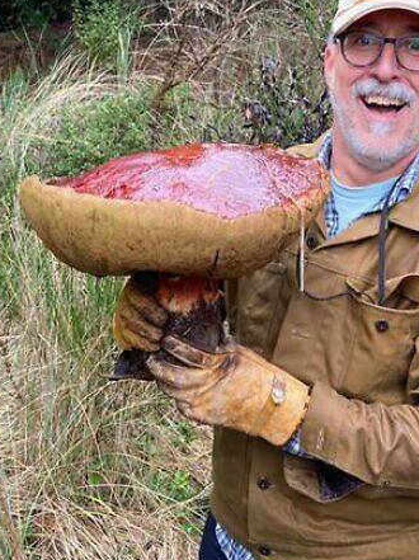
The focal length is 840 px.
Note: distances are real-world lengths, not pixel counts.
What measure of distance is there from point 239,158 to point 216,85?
4.36 m

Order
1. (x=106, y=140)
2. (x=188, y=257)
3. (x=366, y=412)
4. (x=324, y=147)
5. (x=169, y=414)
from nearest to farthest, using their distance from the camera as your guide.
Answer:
(x=188, y=257)
(x=366, y=412)
(x=324, y=147)
(x=169, y=414)
(x=106, y=140)

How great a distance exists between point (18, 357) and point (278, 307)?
1821 mm

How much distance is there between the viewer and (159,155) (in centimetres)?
140

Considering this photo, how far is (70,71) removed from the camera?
6.24m

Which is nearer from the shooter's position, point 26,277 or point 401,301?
point 401,301

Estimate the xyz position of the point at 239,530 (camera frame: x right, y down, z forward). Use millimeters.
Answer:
(59, 496, 1706)

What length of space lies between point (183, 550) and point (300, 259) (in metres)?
1.79

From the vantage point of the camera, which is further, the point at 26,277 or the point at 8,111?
the point at 8,111

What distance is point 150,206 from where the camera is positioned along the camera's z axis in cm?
119

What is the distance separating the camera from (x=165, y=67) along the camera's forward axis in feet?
18.9

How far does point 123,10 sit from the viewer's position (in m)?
6.82

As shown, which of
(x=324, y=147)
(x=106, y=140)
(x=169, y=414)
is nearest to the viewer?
(x=324, y=147)

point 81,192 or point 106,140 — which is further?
point 106,140

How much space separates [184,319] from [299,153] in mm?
588

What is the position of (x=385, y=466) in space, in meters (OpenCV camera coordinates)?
(0.29, 0.31, 1.41)

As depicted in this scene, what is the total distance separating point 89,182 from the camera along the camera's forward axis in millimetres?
1341

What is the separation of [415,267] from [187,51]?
472 centimetres

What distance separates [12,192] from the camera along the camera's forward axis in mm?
4154

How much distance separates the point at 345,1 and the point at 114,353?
196 cm

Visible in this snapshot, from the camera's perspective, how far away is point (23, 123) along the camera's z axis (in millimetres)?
5051

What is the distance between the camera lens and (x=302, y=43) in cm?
527

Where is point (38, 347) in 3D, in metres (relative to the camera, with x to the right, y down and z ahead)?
(-0.66, 0.26, 3.25)
